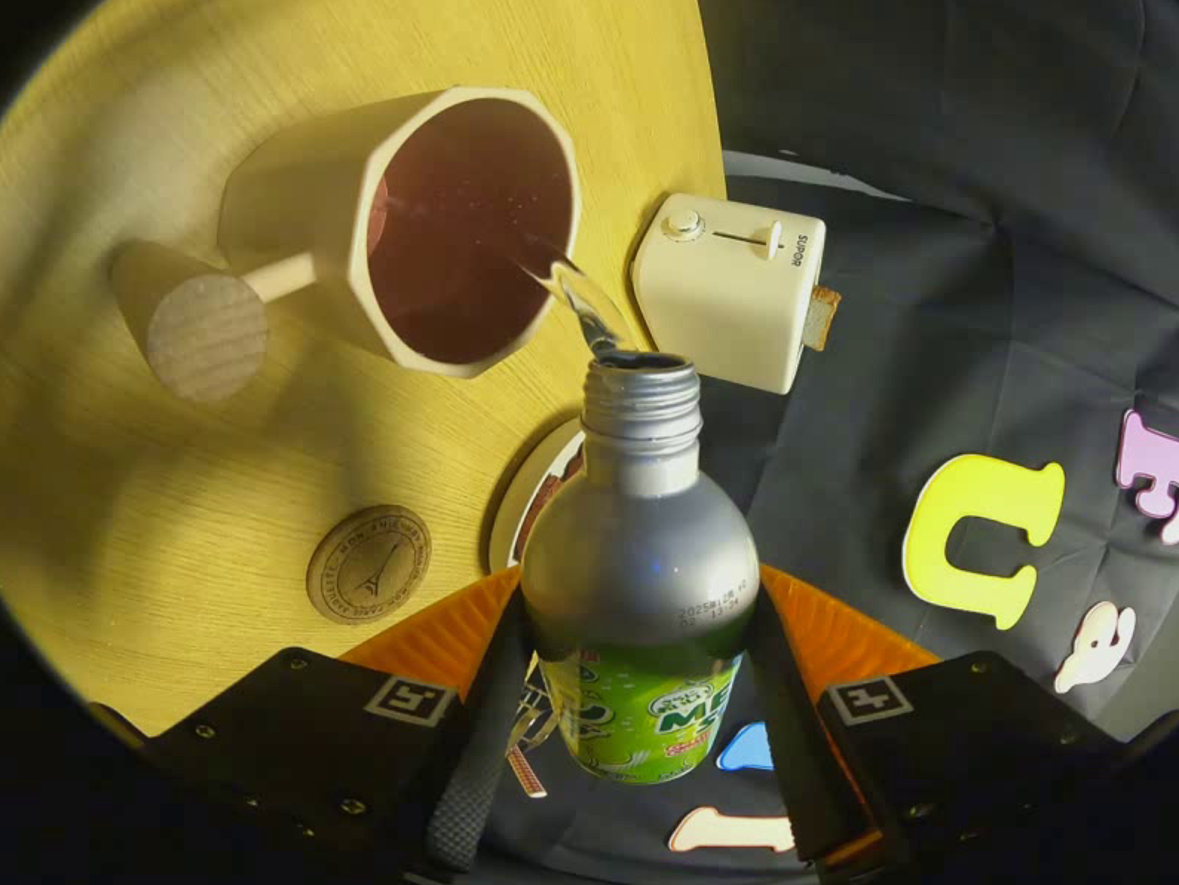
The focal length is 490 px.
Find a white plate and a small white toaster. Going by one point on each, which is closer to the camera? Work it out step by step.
White plate: at (526, 487), depth ≈ 33.0 cm
Small white toaster: at (729, 290), depth ≈ 40.1 cm
Comparison: 33.0 < 40.1
Closer: white plate
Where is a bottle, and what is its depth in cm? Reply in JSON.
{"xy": [639, 572], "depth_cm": 9.8}
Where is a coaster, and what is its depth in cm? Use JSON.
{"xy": [368, 565], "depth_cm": 22.6}
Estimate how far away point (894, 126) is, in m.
0.69
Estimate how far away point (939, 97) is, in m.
0.59
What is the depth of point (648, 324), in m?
0.49
